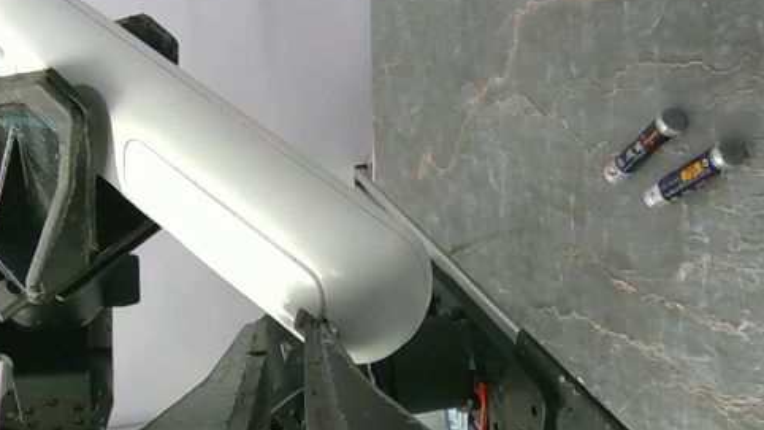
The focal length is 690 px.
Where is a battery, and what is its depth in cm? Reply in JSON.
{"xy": [668, 127], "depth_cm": 24.8}
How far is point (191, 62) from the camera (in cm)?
64.0
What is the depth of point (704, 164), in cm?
23.0
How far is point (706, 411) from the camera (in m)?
0.256
